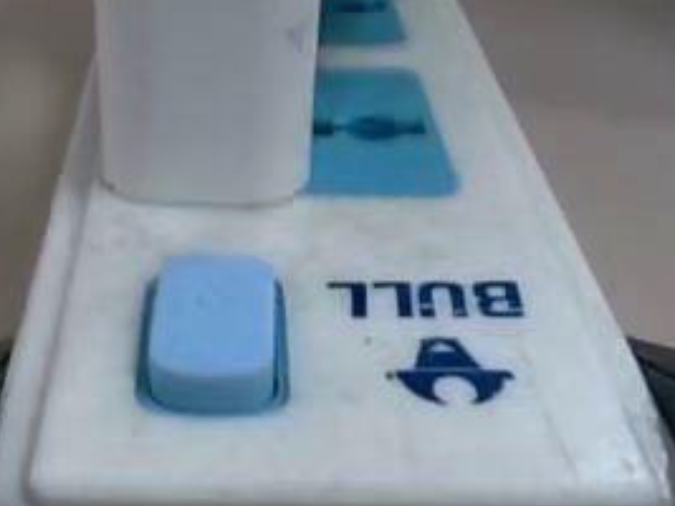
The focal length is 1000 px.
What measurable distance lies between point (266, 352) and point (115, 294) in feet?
0.060

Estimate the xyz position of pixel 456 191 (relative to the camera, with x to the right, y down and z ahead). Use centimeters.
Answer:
(1.3, -0.7, 11.2)

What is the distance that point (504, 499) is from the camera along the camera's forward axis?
0.078 metres

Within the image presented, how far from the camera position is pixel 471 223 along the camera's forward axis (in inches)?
4.20

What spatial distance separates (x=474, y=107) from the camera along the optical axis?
13.0cm

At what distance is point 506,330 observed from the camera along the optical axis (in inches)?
3.70

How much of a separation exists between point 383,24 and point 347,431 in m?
0.083

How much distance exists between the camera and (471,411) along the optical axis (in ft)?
0.278

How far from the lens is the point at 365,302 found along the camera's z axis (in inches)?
3.73

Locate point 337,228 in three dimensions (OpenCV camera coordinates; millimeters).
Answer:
(0, -2, 103)

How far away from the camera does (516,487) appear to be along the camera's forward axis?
78 mm

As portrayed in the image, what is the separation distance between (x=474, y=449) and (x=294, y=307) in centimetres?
2.2

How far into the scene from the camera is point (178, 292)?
8.8cm

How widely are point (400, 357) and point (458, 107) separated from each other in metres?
0.050

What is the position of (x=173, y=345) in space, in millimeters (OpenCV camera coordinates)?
(-14, 8, 82)

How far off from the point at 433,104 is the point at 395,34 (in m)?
0.022

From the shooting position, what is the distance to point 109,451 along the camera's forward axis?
76 mm
